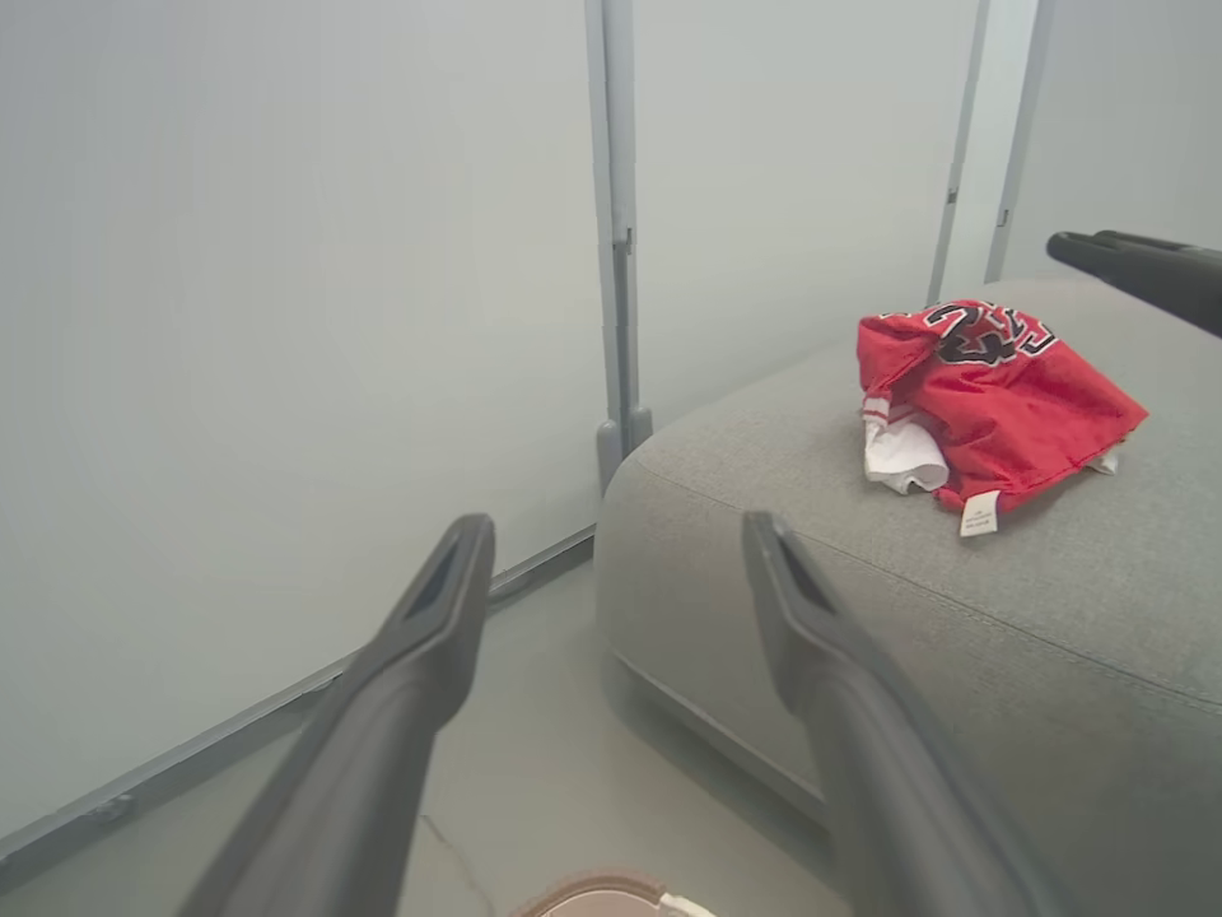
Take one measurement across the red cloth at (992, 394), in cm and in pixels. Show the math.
Actual size ≈ 15.6 cm
Edge pixels: (925, 311), (1061, 479)
Size in the image = √((1061 − 925)² + (479 − 311)²) = 216 px
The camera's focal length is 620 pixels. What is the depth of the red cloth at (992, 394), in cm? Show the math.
Depth = focal length × actual size / size in the image = 620 × 15.6 / 216 = 44.8 cm
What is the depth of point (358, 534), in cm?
70.0
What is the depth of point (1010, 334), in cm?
46.5
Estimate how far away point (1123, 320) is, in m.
0.777
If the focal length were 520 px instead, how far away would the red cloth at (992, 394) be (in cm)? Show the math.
Depth = focal length × actual size / size in the image = 520 × 15.6 / 216 = 37.6 cm
